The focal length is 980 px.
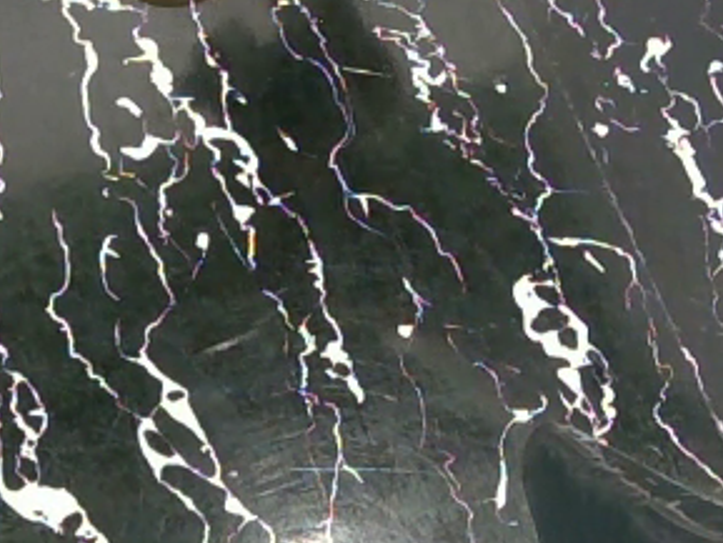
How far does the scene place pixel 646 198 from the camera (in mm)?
448

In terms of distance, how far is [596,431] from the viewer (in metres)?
0.403

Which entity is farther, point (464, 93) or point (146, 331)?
point (464, 93)

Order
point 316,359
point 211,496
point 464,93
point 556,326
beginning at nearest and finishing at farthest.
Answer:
point 211,496
point 316,359
point 556,326
point 464,93

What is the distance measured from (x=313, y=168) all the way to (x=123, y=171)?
3.15 inches

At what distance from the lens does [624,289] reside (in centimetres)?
43.0

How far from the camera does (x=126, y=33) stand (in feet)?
1.386

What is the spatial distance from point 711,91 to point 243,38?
0.219m

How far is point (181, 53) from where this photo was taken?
1.393ft

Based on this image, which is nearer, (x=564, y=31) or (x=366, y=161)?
(x=366, y=161)

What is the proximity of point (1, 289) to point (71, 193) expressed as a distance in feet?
0.160

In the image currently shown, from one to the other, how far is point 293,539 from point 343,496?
0.083ft

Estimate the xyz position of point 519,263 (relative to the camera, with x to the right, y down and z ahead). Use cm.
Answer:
(6.6, -0.3, 42.3)

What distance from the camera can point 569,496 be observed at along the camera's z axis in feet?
0.441

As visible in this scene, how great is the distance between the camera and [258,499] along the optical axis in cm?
36.4

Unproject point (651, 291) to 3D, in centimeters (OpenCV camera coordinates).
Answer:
(12.3, 0.9, 43.2)

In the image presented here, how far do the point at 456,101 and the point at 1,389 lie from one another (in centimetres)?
23.2

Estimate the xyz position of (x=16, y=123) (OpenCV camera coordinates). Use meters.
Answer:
(-0.144, -0.061, 0.397)

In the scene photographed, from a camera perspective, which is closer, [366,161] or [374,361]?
[374,361]

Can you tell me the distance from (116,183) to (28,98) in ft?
0.175

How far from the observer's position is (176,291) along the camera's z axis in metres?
0.386

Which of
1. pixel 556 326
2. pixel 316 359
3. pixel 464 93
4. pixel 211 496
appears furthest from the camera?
pixel 464 93

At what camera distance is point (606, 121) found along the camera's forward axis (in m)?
0.458
